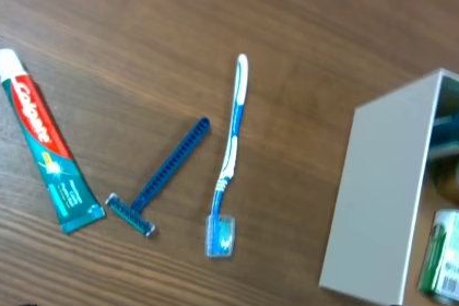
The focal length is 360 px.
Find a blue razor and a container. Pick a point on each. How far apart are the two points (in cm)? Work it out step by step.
Blue razor: at (161, 179), depth ≈ 29.9 cm
Container: at (377, 208), depth ≈ 28.8 cm
Difference across the image ≈ 17.9 cm
Depth difference = 29.9 - 28.8 = 1.1 cm
Total distance = √(difference across the image² + depth difference²) = √(17.9² + 1.1²) = 17.9 cm
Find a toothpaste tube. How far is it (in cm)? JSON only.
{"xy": [43, 142], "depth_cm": 26.9}
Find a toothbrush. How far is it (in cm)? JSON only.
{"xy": [227, 159], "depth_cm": 31.7}
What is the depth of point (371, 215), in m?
0.29
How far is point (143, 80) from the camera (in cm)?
30.9
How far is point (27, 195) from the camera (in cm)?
27.7
